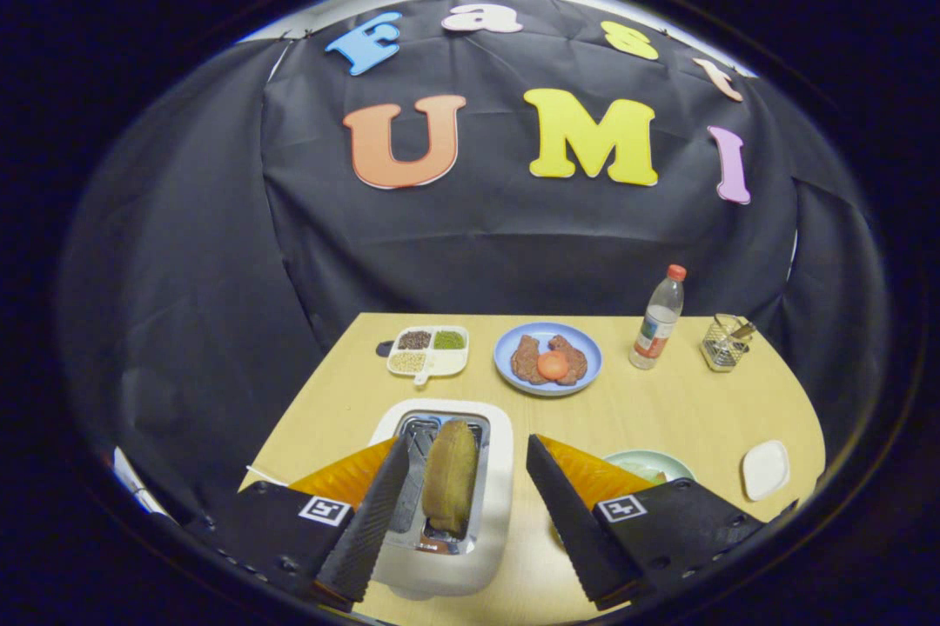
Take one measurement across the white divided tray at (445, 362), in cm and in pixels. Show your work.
Real span ≈ 15.9 cm
Edges: (388, 356), (467, 356)
Span in pixels = 467 − 388 = 79 px
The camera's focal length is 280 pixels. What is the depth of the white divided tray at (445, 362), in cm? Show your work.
Depth = focal length × real span ÷ span in pixels = 280 × 15.9 ÷ 79 = 56.4 cm
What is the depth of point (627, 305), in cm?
75.4
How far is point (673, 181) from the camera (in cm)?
52.3
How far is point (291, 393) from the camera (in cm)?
73.9
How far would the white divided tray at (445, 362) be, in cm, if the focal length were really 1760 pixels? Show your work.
Depth = focal length × real span ÷ span in pixels = 1760 × 15.9 ÷ 79 = 354.2 cm
